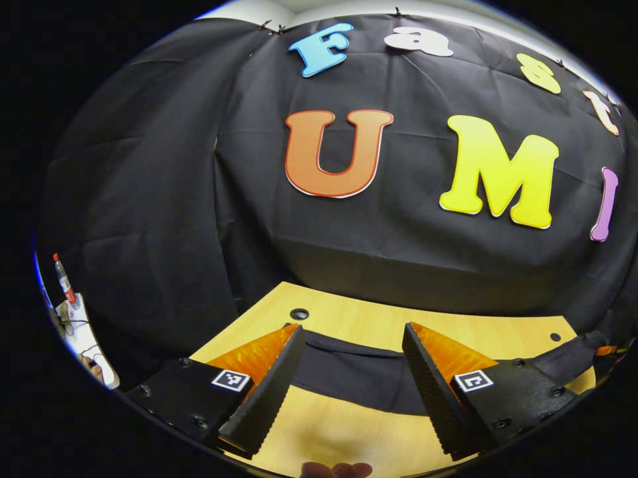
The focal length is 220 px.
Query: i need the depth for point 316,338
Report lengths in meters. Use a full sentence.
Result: The distance between the lens and point 316,338 is 0.453 meters.
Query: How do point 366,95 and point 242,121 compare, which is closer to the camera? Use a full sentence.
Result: For point 366,95 versus point 242,121, closer to the camera is point 366,95.
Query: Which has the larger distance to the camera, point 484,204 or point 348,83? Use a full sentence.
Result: Depth comparison of point 484,204 and point 348,83: the farther is point 348,83.
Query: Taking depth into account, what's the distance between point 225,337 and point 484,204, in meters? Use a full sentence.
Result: Between point 225,337 and point 484,204, the distance is 0.743 meters.
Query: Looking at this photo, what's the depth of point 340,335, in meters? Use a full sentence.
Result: From the lens, point 340,335 is about 0.470 meters away.
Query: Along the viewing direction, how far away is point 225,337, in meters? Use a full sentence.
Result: The z-distance from the camera to point 225,337 is 0.439 meters.
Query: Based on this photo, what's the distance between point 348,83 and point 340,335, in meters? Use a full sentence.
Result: Measured in 3D, the distance from point 348,83 to point 340,335 is 0.803 meters.
